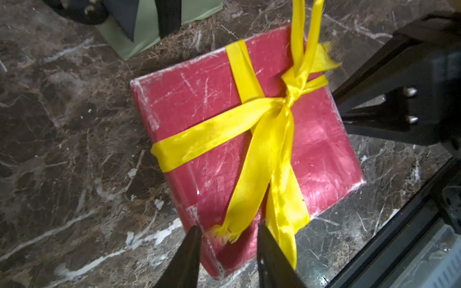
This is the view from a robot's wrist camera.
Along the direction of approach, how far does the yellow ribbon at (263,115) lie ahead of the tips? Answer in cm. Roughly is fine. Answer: The yellow ribbon at (263,115): 4 cm.
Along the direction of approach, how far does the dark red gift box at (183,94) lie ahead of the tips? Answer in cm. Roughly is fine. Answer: The dark red gift box at (183,94): 4 cm.
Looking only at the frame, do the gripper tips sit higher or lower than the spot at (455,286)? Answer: In the frame, the gripper tips appear higher than the spot at (455,286).
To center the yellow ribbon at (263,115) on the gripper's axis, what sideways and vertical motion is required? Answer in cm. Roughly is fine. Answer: To center the yellow ribbon at (263,115) on the tool axis, the gripper moves 2 cm to the right and 6 cm up.
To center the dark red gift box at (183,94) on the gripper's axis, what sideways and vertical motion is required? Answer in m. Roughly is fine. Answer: It's 0.03 m to the left and 0.07 m up in the gripper's frame.
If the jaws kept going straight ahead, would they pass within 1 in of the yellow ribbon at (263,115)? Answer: no
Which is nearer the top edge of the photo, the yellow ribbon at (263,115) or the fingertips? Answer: The yellow ribbon at (263,115) is nearer the top of the photo than the fingertips.
